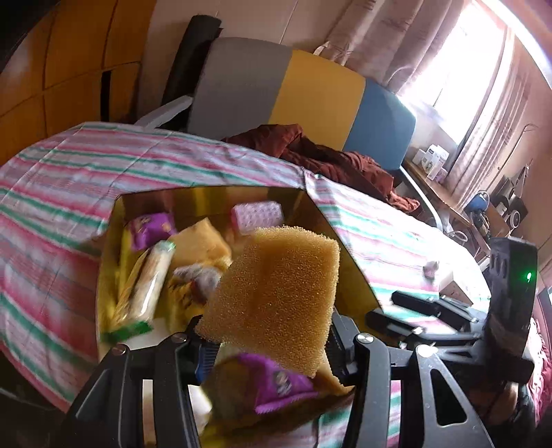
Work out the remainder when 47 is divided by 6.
The remainder is 5
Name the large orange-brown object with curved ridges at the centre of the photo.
A spiral shell
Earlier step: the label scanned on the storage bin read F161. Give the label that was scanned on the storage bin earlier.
The label scanned on the storage bin was F161.
What is the distance between the camera and the spot seen at column 276, row 300? Don't use digits.
seven centimetres
What's the camera's distance to the spot at pixel column 353, row 101? Don't use digits.
seventy-eight centimetres
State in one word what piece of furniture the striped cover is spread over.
Bed
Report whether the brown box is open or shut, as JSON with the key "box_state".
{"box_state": "open"}
